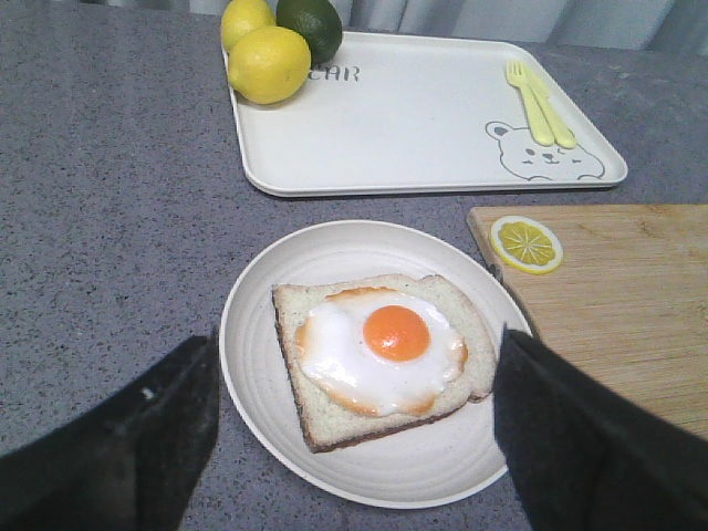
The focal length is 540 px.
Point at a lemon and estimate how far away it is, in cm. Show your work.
Position in the image: (522, 240)
Endpoints: (491, 227), (560, 261)
Size in the image = sqrt((560 - 491)^2 + (261 - 227)^2) = 77 px
Real size ≈ 5.9 cm
Distance from the camera = focal length * real size / size in the image = 540 * 5.9 / 77 = 41.4 cm
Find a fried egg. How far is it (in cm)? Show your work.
Position in the image: (377, 347)
Endpoints: (324, 301), (435, 398)
Size in the image = sqrt((435 - 324)^2 + (398 - 301)^2) = 147 px
Real size ≈ 8.9 cm
Distance from the camera = focal length * real size / size in the image = 540 * 8.9 / 147 = 32.7 cm
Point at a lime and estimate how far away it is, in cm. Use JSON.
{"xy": [313, 19], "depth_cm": 53.4}
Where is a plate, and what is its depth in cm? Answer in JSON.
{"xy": [431, 465], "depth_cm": 31.0}
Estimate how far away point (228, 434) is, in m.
0.30
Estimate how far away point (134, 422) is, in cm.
7.7
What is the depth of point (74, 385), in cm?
30.2
